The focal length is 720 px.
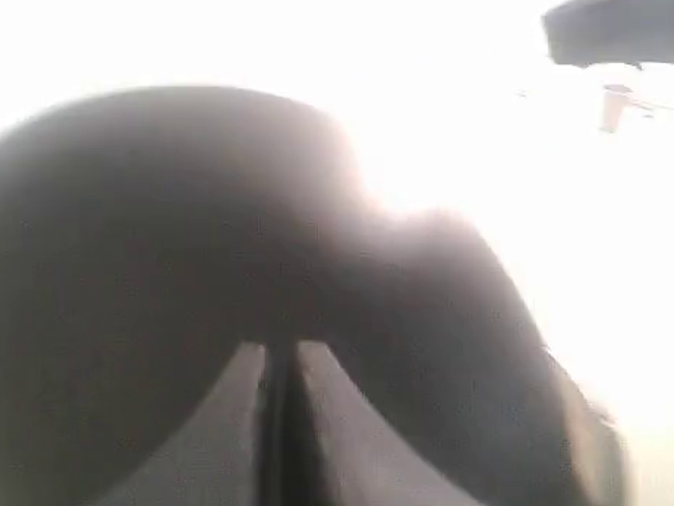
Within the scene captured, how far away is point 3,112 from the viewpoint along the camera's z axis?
1.913ft

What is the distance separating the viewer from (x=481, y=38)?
60.64 inches

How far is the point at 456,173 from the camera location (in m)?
1.073

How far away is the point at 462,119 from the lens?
50.33 inches

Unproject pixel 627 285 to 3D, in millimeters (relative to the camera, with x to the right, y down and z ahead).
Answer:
(323, 35, 838)

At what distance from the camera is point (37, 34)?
58.5cm

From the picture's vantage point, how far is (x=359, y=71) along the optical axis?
3.652ft

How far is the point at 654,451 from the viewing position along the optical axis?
616mm

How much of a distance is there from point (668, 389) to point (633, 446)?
95 mm

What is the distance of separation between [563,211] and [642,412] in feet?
1.258

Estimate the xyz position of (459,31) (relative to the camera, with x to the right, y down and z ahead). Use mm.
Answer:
(238, -432, 1421)

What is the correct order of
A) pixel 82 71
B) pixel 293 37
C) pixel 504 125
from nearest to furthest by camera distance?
pixel 82 71, pixel 293 37, pixel 504 125

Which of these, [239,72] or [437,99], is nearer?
[239,72]

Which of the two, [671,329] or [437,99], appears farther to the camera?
[437,99]

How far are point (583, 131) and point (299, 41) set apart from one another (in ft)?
1.856

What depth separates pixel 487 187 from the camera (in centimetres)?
103.9

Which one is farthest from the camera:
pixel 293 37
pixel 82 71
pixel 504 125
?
pixel 504 125

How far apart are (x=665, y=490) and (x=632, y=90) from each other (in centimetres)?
87.7

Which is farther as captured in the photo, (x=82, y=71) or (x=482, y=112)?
(x=482, y=112)

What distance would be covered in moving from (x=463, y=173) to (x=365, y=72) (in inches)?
8.93

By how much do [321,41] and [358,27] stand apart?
9.8cm

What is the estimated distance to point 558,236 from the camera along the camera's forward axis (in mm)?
928

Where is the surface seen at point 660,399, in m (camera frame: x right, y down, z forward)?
(0.285, 0.129, 0.673)
